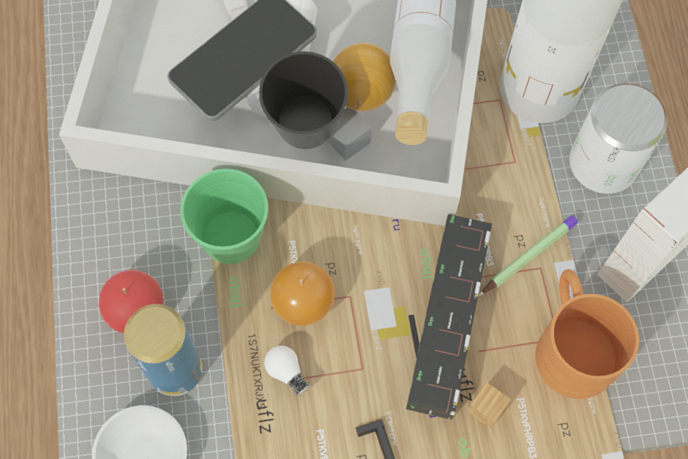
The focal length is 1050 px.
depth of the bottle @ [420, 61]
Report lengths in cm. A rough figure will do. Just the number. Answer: 102
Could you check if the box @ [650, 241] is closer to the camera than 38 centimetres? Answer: no
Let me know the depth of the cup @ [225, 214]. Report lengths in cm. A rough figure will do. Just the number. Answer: 109
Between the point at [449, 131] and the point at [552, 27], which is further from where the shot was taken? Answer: point at [449, 131]
